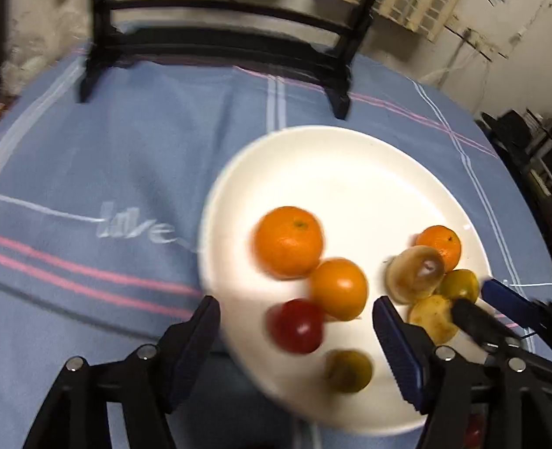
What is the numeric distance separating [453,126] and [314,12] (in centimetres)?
67.4

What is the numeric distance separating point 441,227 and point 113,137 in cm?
30.6

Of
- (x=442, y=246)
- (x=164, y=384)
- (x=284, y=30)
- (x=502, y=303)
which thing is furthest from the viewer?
(x=284, y=30)

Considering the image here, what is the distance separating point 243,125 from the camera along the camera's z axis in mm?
261

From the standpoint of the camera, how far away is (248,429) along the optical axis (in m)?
0.120

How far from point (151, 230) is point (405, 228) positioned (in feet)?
0.697

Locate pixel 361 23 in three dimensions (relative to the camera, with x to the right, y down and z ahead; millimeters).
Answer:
(105, -262, 264)

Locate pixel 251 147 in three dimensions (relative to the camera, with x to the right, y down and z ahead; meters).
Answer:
(-0.019, -0.058, 0.195)

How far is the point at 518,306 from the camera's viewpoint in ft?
0.394

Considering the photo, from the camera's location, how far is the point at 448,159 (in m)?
0.330

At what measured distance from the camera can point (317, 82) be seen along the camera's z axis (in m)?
0.370

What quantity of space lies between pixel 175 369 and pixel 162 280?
8.9 cm

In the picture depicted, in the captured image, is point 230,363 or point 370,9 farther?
point 370,9

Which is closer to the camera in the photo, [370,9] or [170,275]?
[170,275]

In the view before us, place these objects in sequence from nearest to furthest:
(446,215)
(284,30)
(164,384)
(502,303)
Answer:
(164,384)
(502,303)
(446,215)
(284,30)

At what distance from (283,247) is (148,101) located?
223 millimetres

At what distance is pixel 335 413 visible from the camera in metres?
0.118

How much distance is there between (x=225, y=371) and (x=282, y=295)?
0.061 meters

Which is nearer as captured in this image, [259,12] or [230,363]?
[230,363]

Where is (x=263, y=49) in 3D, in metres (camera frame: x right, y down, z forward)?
(-0.021, -0.231, 0.302)

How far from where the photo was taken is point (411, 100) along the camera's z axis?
0.404m

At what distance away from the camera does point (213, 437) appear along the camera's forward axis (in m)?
0.114

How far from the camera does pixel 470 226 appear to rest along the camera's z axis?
0.724ft
